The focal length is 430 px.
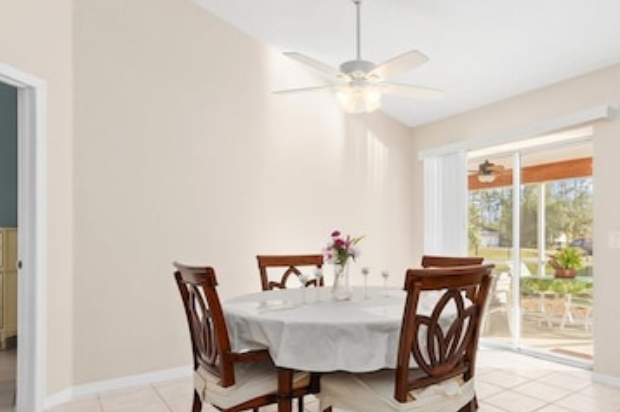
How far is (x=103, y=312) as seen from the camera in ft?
11.0

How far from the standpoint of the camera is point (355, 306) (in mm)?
2104

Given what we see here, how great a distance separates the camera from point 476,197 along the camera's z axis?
4.51m

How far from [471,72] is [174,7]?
246cm

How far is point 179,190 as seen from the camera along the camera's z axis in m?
3.71

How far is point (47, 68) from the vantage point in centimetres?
325

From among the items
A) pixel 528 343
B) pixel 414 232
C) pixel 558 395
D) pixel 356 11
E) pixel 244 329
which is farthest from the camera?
pixel 414 232

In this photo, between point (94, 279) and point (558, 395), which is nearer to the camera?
point (558, 395)

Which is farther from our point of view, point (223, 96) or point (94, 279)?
point (223, 96)

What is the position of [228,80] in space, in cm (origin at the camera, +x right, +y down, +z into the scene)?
(-63, -104, 402)

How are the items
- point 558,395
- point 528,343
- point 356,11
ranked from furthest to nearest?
1. point 528,343
2. point 356,11
3. point 558,395

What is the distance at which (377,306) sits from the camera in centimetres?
207

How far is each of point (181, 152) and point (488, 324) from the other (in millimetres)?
3451

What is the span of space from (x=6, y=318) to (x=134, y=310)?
204 cm

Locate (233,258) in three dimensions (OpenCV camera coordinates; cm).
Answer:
(-61, 48, 392)

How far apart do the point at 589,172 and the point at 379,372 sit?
2831 mm

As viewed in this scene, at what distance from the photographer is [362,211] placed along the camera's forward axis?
477 centimetres

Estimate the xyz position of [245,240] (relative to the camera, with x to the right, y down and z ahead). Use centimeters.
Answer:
(-52, 33, 401)

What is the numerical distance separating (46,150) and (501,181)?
3767 millimetres

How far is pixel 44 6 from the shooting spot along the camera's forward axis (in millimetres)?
3268

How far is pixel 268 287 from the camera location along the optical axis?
10.2ft

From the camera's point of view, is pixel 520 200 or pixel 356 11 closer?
pixel 356 11

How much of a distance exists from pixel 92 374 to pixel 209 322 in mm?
1779
